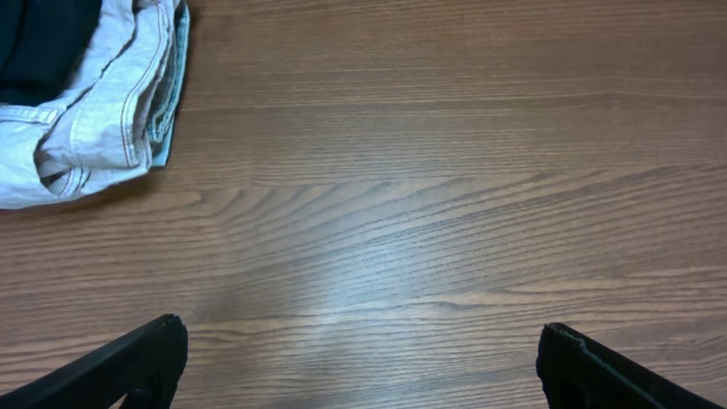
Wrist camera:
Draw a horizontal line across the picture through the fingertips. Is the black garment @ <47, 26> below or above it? above
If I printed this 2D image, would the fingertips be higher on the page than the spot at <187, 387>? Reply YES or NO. YES
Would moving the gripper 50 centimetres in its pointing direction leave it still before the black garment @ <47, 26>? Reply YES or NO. NO
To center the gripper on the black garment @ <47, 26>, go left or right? left
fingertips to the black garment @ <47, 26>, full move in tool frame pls left 23.1 centimetres, then up 7.2 centimetres, then forward 22.5 centimetres
